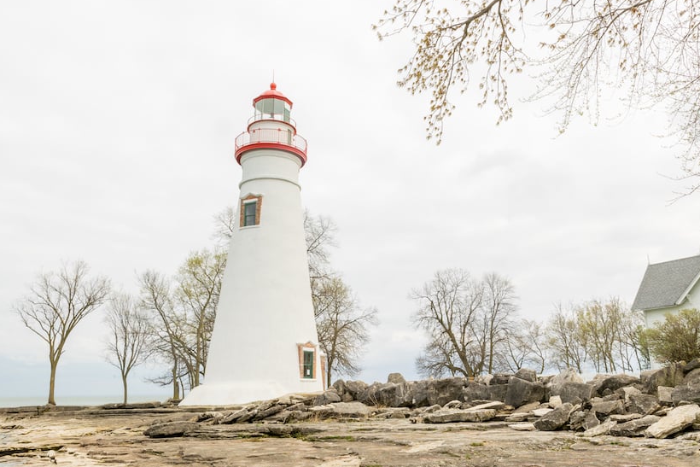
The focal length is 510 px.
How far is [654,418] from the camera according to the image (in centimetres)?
678

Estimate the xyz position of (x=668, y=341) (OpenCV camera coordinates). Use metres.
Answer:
(8.49, 2.87, 13.60)

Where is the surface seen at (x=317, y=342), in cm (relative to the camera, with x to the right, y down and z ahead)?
(-141, 464, 2168)

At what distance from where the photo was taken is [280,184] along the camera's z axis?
22.1 meters

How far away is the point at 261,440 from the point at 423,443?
2909mm

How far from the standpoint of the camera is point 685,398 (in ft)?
26.0

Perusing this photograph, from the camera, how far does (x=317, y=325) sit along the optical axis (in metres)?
31.8

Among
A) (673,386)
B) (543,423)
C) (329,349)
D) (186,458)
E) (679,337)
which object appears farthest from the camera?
(329,349)

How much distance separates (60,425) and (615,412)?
19655mm

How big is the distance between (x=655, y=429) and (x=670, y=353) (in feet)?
28.7

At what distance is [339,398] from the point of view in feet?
47.6

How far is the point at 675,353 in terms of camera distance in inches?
521

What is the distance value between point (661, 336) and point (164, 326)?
29.7 m

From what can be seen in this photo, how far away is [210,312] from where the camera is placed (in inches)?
1297

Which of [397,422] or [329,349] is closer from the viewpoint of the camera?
[397,422]

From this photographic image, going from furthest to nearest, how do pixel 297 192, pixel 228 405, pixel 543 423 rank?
1. pixel 297 192
2. pixel 228 405
3. pixel 543 423

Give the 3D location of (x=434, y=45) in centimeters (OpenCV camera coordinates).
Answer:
(112, -249, 681)

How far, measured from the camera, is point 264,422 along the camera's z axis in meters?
11.7

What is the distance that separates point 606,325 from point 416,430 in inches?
1705

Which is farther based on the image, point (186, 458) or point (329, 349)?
point (329, 349)

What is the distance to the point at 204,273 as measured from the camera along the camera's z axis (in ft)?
107

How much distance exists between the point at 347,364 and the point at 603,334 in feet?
86.0
